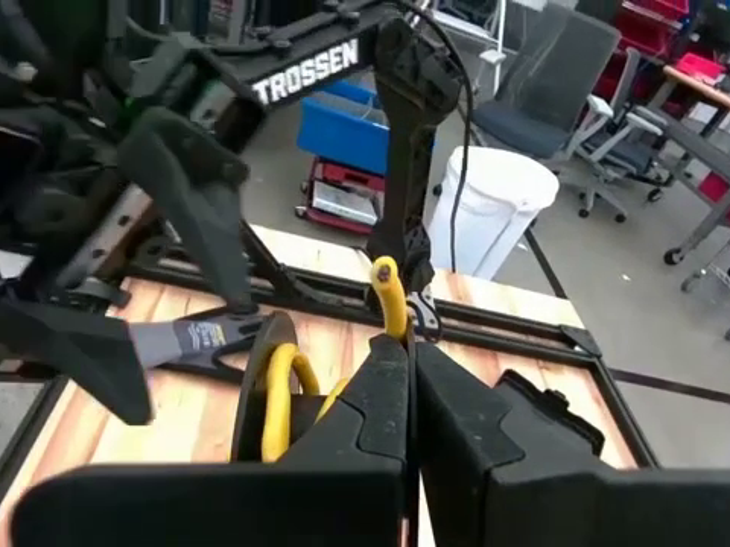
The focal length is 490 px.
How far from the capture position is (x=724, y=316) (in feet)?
9.574

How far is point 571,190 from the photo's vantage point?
3794 millimetres

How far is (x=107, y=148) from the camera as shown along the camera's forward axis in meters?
0.212

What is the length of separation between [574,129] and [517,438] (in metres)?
3.335

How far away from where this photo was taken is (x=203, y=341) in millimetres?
591

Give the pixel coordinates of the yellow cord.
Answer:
(387,289)

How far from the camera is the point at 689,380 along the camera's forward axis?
2310 millimetres

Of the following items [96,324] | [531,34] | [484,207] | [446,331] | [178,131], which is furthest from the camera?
[531,34]

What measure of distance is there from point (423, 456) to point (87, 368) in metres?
0.157

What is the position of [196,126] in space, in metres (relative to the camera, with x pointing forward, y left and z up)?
(0.203, 0.069, 0.061)

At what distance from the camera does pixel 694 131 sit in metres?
3.324

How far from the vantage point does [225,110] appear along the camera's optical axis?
0.739 feet

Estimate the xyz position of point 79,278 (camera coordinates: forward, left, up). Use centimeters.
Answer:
(22.5, 13.2, -0.2)

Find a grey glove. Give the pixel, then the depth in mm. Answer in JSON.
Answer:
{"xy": [199, 336], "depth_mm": 593}

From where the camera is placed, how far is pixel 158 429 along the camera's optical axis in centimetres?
50.1

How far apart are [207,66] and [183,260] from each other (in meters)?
0.521

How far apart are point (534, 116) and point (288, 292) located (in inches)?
102.60

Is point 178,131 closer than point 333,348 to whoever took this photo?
Yes

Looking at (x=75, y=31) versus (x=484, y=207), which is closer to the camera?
(x=75, y=31)
